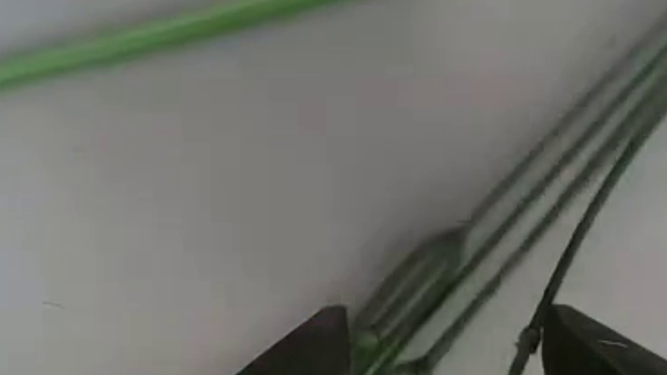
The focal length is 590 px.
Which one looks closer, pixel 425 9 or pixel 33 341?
pixel 425 9

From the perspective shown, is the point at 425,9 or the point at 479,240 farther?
the point at 479,240

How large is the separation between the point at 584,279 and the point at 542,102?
0.148ft

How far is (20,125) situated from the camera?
106 mm

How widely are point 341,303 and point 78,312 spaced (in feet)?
0.18

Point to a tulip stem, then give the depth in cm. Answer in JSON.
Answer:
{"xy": [261, 8], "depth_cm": 10.0}

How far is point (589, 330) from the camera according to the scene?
88mm

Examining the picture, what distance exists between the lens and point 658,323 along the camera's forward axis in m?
0.14

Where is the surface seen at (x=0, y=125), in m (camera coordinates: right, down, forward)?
(-0.056, -0.010, 0.106)

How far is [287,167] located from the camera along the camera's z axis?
113mm

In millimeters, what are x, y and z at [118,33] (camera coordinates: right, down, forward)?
(-34, -25, 101)

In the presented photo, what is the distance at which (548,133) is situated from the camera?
0.11 m

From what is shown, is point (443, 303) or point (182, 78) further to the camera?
point (443, 303)

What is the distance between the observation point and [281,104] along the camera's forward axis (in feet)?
0.35

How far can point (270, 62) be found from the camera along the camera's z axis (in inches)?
4.10

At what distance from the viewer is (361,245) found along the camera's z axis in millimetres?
121

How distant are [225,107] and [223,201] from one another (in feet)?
0.06

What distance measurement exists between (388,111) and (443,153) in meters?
0.01
